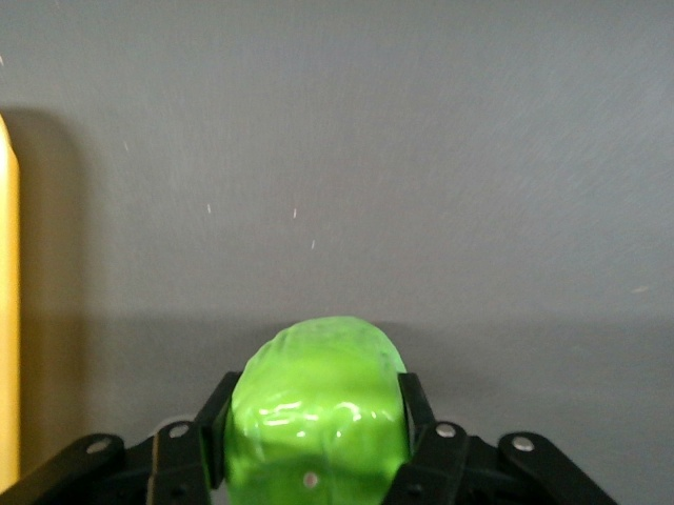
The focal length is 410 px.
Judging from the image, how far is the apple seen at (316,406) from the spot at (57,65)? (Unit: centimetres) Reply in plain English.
Straight line: 21.5 centimetres.
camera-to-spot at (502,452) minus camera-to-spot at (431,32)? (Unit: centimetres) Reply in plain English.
Just about -9.3 centimetres.
